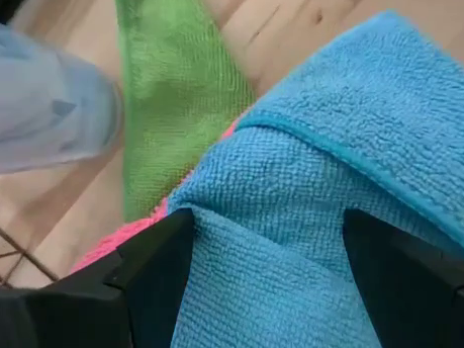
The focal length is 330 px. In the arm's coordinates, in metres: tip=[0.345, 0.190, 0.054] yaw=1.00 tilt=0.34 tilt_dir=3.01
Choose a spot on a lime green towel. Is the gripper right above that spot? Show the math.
Lime green towel: pixel (170, 95)
Going straight down, the gripper lands at: (272, 226)
Error right in the image ≈ -0.052 m
Error up in the image ≈ 0.052 m
Image right, in the arm's axes = (cos(yaw), sin(yaw)) = (cos(1.00), sin(1.00)) = (0.540, 0.841)
Image up, in the arm's axes = (-sin(yaw), cos(yaw)) = (-0.841, 0.540)
Move = error right × image right + error up × image up = -0.052 × (0.540, 0.841) + 0.052 × (-0.841, 0.540) = (-0.072, -0.016) m
Target = tip + move = (0.345, 0.190) + (-0.072, -0.016) = (0.273, 0.174) m
Distance to move = √((-0.072)² + (-0.016)²) = 0.074 m
Lined up (within 0.02 m)? 0.074 ≥ 0.02, so no
